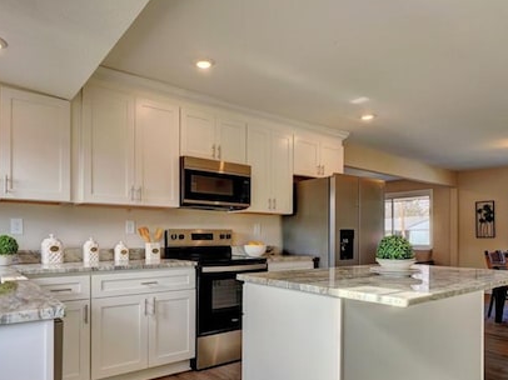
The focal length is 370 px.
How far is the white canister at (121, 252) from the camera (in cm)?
300.1
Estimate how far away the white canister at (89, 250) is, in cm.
284.6
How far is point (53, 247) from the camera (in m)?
2.71
